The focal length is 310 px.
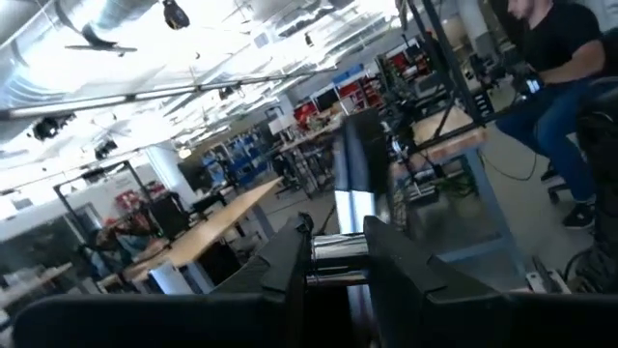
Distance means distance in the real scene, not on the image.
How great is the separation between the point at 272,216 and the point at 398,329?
5116 mm

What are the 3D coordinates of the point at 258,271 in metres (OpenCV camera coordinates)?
(-0.011, 0.020, 0.067)

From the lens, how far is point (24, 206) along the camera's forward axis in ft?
14.050

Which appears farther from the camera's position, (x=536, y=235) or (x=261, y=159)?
(x=261, y=159)

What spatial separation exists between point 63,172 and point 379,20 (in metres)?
5.362

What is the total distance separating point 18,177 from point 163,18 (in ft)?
10.354

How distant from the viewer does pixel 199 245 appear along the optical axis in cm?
255.5

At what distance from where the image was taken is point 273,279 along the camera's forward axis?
2.48 inches

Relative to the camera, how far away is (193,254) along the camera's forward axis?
2382 mm

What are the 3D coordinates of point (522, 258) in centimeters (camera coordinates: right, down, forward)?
(127.6, 49.3, 186.3)

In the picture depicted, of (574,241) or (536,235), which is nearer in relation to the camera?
(574,241)

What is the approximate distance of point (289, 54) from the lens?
5.301 meters

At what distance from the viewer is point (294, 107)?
544.7 cm

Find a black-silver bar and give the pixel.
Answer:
(352, 209)

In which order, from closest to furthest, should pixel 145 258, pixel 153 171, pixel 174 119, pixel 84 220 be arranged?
1. pixel 145 258
2. pixel 84 220
3. pixel 153 171
4. pixel 174 119

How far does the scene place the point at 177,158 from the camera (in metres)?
4.725

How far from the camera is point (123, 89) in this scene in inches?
158.80

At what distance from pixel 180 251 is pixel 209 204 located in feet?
4.438
